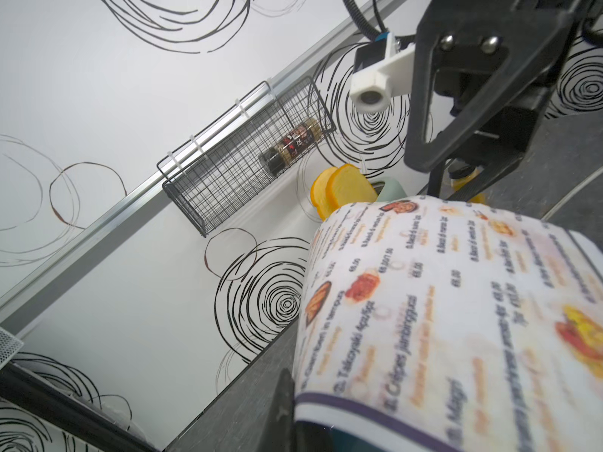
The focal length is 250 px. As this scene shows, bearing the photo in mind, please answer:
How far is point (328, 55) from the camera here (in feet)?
1.88

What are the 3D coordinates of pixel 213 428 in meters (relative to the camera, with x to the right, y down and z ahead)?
(-0.182, 0.389, 0.507)

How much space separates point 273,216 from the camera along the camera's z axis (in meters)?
0.60

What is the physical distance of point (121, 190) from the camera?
0.47 meters

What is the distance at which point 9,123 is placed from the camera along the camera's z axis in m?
0.40

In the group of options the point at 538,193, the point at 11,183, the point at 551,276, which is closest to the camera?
the point at 551,276

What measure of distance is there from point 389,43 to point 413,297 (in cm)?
21.2

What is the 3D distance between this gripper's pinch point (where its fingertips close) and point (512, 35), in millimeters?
171

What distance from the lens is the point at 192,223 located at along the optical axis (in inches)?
19.93

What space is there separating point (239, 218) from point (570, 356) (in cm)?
55.1

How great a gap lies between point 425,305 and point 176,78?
21.54 inches

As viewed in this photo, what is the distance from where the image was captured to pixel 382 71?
0.702 ft

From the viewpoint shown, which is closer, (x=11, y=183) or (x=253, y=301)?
(x=11, y=183)

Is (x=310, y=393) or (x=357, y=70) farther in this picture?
(x=357, y=70)

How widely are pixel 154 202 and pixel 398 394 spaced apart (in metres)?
0.54

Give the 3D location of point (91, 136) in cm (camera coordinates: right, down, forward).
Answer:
(-37.2, -14.9, 43.6)

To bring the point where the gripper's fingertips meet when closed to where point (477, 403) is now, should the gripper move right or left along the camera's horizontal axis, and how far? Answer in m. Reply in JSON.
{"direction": "right", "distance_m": 0.043}

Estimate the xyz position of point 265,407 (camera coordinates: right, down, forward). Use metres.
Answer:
(-0.068, 0.320, 0.470)

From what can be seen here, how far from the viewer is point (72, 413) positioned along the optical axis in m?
0.47

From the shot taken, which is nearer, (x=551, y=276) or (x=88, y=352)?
(x=551, y=276)

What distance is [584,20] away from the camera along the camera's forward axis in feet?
0.44

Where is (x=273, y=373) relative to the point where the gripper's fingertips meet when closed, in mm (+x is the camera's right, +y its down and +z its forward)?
(-57, 236, 428)

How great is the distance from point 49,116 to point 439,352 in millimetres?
610

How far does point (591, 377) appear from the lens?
61mm

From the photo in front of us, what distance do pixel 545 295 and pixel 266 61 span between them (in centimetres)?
56.6

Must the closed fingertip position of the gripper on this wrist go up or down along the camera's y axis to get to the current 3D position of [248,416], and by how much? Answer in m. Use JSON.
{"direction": "down", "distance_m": 0.292}

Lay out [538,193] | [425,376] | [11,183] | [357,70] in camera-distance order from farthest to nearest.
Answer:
[538,193], [11,183], [357,70], [425,376]
